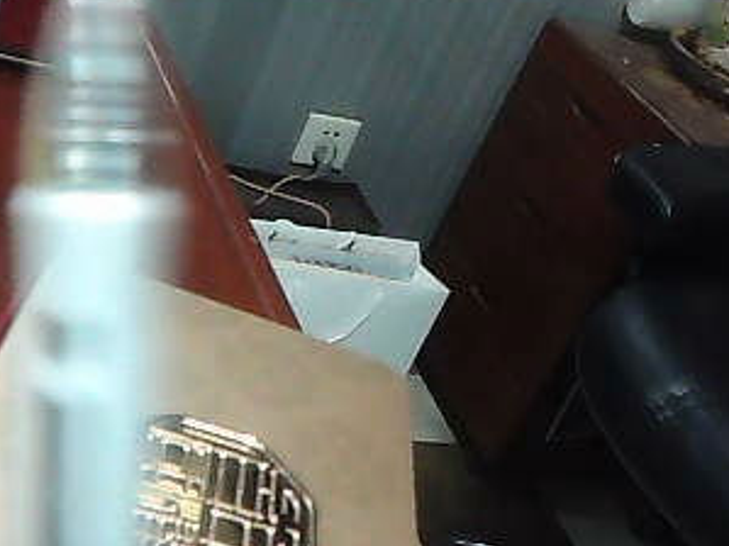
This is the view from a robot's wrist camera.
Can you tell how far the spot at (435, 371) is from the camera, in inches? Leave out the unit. 66.0
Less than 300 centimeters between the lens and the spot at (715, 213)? Yes
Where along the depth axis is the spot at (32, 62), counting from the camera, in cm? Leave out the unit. 50.0
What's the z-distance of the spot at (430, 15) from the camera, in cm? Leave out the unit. 148.2
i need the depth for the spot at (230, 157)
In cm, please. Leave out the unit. 152.3
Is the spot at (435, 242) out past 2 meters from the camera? No
